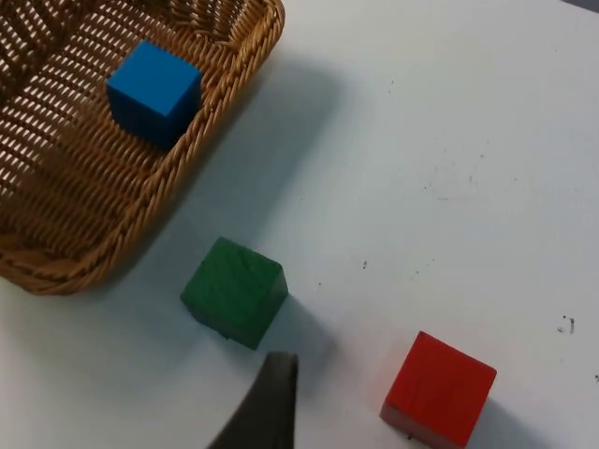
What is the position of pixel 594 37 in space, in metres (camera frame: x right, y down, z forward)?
(0.260, -0.179, 0.506)

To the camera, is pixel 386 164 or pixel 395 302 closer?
pixel 395 302

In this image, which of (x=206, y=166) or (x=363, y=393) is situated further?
(x=206, y=166)

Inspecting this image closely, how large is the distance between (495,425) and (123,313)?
26.3 cm

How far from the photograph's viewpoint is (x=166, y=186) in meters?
0.393

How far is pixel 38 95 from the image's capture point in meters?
0.485

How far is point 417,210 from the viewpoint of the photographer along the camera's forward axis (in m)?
0.437

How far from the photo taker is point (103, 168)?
45.7 cm

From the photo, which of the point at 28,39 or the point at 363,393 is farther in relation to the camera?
the point at 28,39

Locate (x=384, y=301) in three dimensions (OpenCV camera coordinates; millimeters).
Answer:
(61, 43, 405)

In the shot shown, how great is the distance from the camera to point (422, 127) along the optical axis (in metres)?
0.471

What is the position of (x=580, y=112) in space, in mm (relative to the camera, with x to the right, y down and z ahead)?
(230, -105, 470)

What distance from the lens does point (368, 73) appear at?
0.500m

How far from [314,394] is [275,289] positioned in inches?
2.93

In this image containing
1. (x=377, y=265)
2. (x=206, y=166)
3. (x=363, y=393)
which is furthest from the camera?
(x=206, y=166)

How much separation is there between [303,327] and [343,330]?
0.028 meters

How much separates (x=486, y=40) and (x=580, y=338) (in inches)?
10.77

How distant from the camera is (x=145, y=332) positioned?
1.325ft

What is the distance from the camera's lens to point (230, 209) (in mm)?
446

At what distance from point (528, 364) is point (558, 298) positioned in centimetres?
5.4

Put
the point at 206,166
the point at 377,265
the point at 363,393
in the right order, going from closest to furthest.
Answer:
1. the point at 363,393
2. the point at 377,265
3. the point at 206,166

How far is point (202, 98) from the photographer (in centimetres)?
47.7

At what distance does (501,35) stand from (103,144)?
358 millimetres
